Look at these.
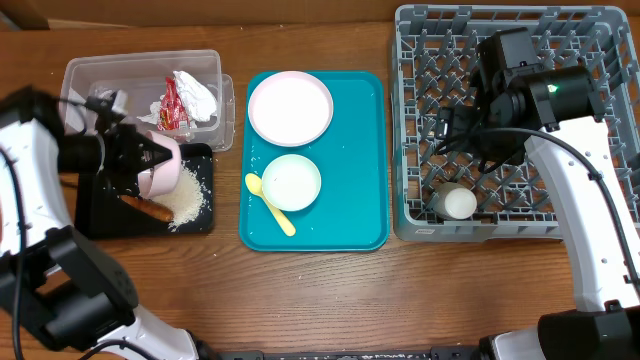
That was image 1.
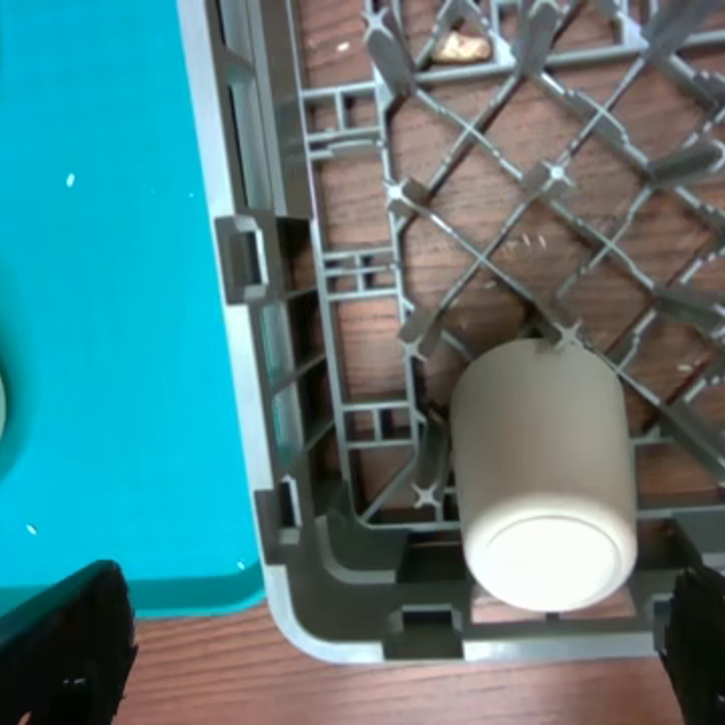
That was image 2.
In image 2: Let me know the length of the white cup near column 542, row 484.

~0.100 m

